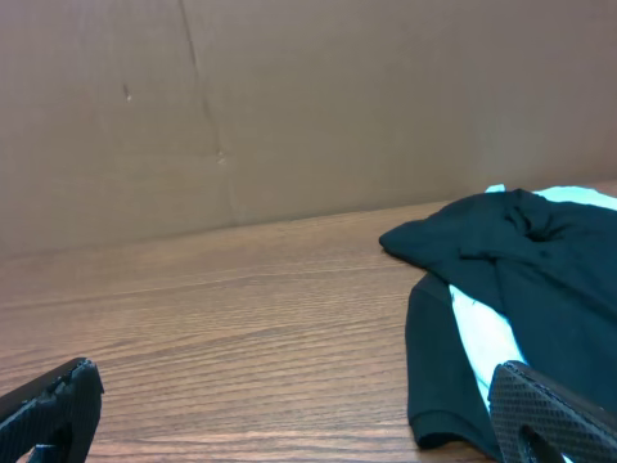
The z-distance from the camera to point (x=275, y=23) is 51 cm.
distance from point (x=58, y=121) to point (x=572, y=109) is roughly 71 cm
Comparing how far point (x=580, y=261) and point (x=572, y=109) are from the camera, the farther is point (x=572, y=109).
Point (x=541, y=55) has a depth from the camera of 54 cm.
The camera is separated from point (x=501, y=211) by 50 cm.
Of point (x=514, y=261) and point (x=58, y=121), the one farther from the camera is point (x=58, y=121).
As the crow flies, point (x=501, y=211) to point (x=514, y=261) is 11 cm.
